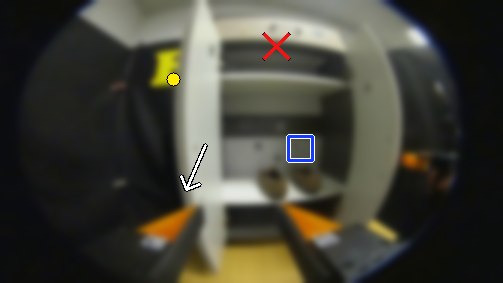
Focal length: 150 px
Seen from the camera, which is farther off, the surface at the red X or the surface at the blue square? The surface at the blue square.
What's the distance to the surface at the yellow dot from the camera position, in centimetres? About 82.7 centimetres.
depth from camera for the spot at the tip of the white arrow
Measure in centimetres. About 17.8 centimetres.
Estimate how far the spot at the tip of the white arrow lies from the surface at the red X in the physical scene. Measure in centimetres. About 58.0 centimetres.
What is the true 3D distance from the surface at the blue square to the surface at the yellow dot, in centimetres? About 93.7 centimetres.
